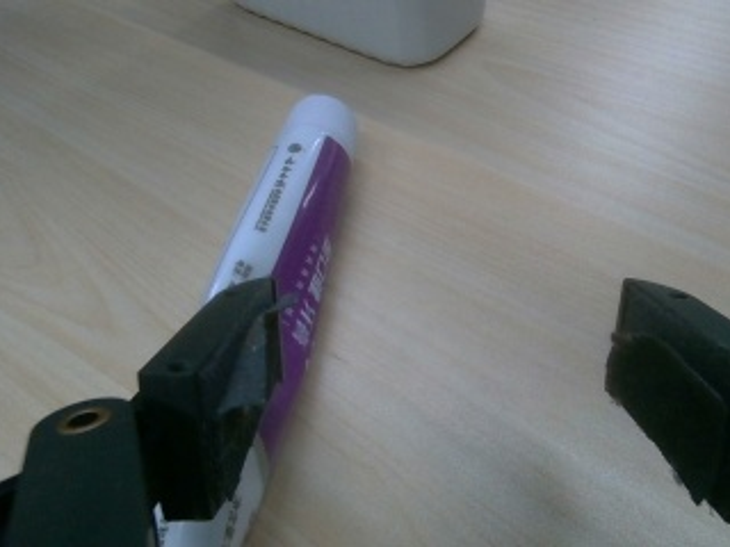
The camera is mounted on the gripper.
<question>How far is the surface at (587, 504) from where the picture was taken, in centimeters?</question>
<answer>It's about 12.1 centimeters away.</answer>
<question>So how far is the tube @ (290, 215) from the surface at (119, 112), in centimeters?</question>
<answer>14.4 centimeters</answer>
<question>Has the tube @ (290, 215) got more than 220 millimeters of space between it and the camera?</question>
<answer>no</answer>
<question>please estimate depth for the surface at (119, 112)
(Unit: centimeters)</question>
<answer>That's 24.1 centimeters.</answer>
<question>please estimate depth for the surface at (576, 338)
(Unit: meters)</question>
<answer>About 0.148 meters.</answer>
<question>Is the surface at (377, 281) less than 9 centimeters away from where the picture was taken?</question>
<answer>no</answer>
